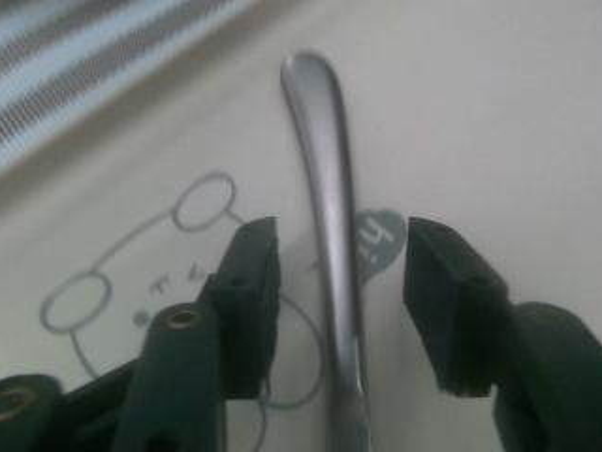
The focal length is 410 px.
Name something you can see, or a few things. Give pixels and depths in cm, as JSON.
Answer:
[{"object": "beige tray", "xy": [561, 113], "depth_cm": 14.2}, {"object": "metal utensil handle", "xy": [330, 189], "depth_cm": 13.1}]

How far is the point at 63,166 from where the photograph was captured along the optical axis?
0.412 ft

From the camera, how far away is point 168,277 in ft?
0.401

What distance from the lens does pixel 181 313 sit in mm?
70

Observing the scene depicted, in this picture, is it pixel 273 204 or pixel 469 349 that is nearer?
pixel 469 349

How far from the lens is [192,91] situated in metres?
0.136

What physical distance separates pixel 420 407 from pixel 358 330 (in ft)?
0.091

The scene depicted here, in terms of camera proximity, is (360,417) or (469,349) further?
(360,417)

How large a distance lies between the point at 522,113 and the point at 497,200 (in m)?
0.034

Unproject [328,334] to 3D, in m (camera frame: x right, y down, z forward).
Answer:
(0.008, 0.032, 0.120)

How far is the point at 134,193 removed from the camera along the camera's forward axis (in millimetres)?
128

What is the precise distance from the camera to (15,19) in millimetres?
144

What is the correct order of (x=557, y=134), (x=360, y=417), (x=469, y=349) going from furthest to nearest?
(x=557, y=134) → (x=360, y=417) → (x=469, y=349)

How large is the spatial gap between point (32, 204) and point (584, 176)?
0.178m

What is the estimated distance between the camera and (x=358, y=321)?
0.121m

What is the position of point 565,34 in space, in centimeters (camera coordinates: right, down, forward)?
(9.8, -7.1, 14.9)

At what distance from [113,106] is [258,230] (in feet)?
0.229

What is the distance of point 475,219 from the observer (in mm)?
131
